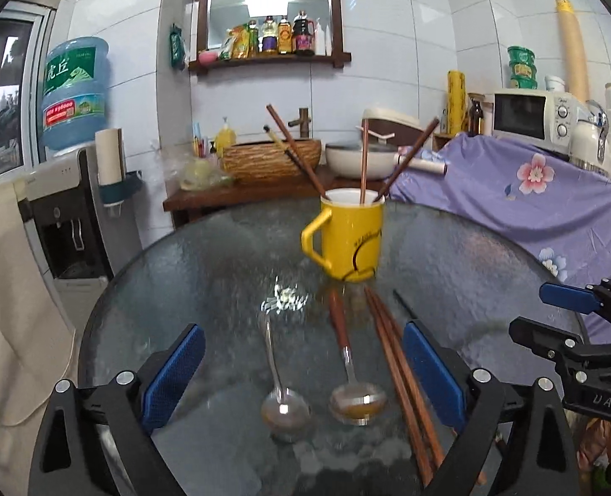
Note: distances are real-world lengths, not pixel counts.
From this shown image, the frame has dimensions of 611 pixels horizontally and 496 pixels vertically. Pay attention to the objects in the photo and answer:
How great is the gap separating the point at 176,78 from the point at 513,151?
4.635 feet

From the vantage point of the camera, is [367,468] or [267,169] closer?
[367,468]

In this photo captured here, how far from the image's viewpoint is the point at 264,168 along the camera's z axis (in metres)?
0.838

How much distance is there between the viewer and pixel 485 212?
2.256 feet

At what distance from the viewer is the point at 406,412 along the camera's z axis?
16.1 centimetres

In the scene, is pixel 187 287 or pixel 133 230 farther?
pixel 133 230

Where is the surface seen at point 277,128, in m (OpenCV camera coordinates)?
(-0.136, -0.586, 1.165)

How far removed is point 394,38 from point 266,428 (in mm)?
1599

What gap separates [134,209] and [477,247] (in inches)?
43.47

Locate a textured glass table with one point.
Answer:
(205, 270)

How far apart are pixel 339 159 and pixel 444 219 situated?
0.460m

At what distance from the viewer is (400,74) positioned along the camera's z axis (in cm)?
108.7

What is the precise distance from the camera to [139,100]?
2.202ft

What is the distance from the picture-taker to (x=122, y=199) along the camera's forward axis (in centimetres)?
63.9

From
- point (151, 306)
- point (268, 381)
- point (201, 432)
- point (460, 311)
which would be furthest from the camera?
point (151, 306)

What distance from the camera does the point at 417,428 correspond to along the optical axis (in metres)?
0.146

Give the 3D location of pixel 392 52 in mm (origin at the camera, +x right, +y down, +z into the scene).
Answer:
(467, -1048, 1027)

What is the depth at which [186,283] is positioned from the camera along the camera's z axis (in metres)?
0.350
